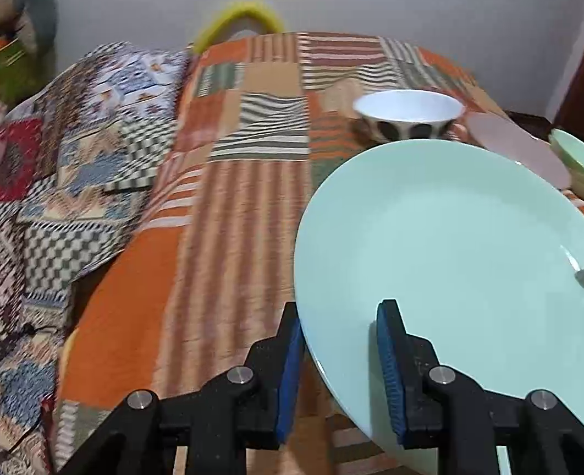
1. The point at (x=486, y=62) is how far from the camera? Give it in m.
Looks like 1.511 metres.
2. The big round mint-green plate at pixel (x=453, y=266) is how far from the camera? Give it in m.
Looks like 0.144 metres.
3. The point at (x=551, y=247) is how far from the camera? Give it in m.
Looks like 0.150 metres.
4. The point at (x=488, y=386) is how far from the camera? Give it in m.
Looks like 0.111 metres.
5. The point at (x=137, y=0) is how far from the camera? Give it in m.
Looks like 1.062 metres.
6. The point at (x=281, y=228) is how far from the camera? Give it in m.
Looks like 0.319 metres.
